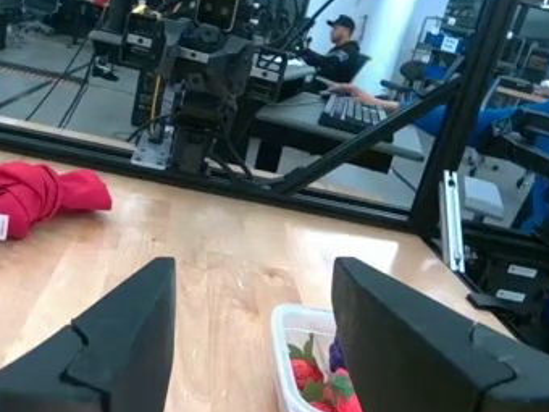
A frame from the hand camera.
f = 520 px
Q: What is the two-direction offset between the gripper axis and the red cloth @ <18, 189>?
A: 7.8 in to the left, 4.5 in down
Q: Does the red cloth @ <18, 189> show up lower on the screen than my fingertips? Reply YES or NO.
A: NO
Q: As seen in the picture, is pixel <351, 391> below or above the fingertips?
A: below
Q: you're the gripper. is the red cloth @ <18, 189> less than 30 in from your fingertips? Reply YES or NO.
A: YES
